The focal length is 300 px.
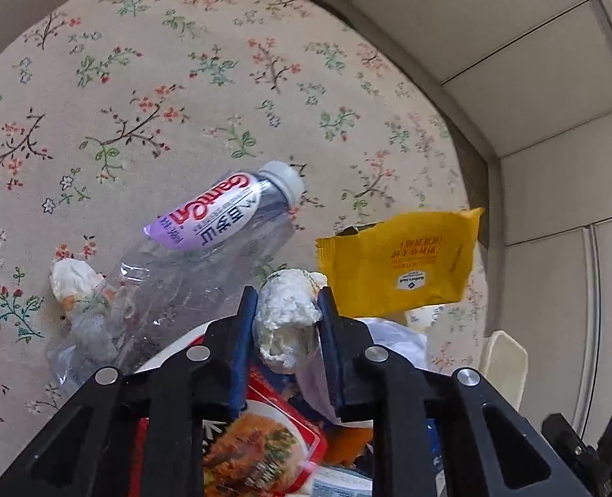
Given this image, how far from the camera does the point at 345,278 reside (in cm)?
18.1

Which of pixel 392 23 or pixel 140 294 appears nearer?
pixel 140 294

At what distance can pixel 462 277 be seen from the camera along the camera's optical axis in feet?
0.639

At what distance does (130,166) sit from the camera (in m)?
0.164

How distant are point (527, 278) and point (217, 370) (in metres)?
0.945

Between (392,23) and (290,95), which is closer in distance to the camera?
(290,95)

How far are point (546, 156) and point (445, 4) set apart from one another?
62.0 cm

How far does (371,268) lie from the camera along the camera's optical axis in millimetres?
182

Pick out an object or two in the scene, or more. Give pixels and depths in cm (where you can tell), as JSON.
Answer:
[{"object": "yellow snack packet", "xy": [398, 265], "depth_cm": 18.8}, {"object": "red instant noodle bowl", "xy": [259, 457], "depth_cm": 10.0}, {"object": "crumpled white paper wad", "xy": [284, 319], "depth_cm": 10.2}, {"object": "crushed clear plastic bottle", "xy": [190, 265]}]

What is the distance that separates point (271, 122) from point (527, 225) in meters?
0.935

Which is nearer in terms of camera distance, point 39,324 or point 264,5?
point 39,324

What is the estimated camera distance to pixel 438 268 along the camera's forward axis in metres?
0.196

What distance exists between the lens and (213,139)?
196 mm

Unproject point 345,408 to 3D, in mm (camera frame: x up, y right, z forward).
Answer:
(-39, 10, 67)

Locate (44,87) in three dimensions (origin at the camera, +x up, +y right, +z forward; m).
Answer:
(0.107, -0.181, 0.128)

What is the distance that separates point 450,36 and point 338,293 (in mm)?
869

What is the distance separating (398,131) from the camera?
303 mm

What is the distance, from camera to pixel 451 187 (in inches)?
14.21
